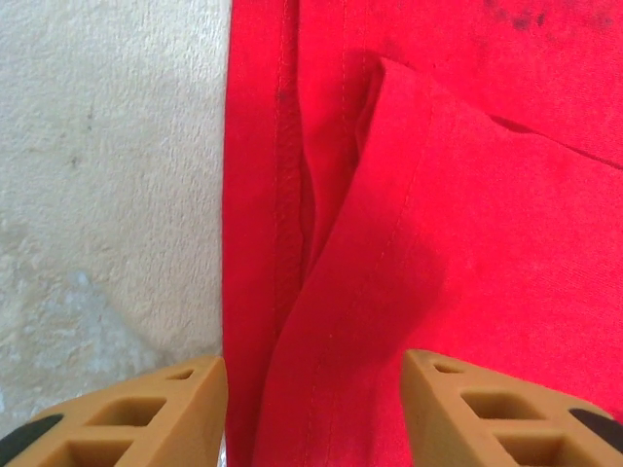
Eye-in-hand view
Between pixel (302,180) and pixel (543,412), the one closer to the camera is pixel (543,412).
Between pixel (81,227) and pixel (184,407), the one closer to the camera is pixel (184,407).
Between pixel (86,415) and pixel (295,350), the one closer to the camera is pixel (86,415).
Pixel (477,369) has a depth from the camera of 7.8 centimeters.
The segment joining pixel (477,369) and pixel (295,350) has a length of 4.5 centimeters.
